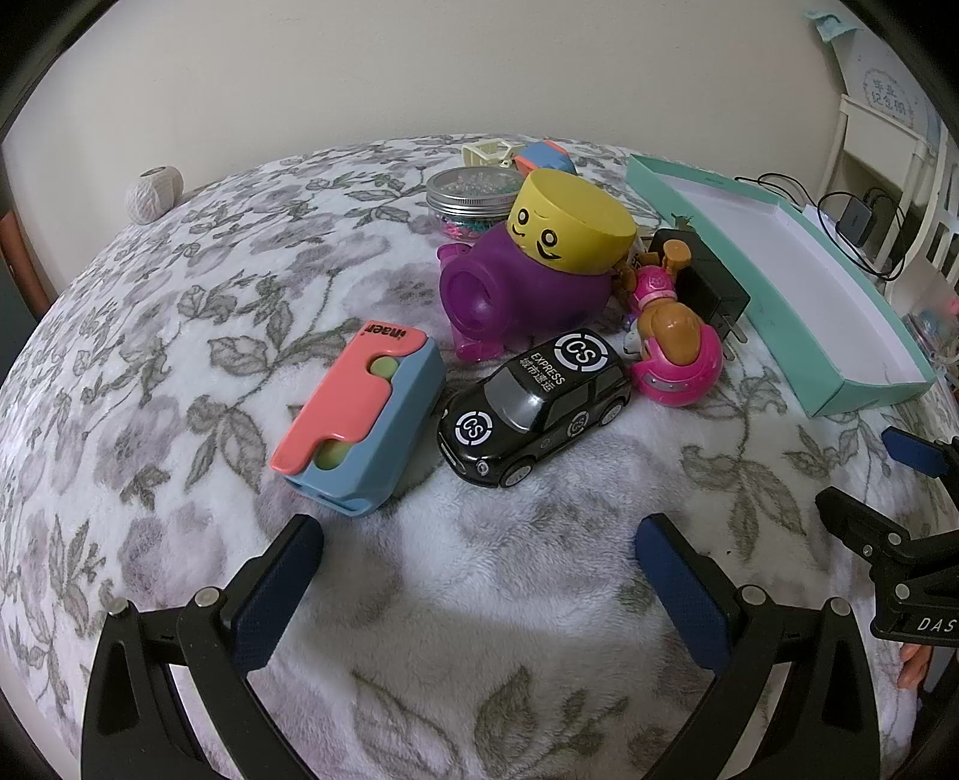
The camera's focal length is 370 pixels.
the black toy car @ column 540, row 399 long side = 6.4 cm
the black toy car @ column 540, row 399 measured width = 3.2 cm
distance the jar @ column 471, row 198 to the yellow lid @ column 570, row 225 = 10.2 cm
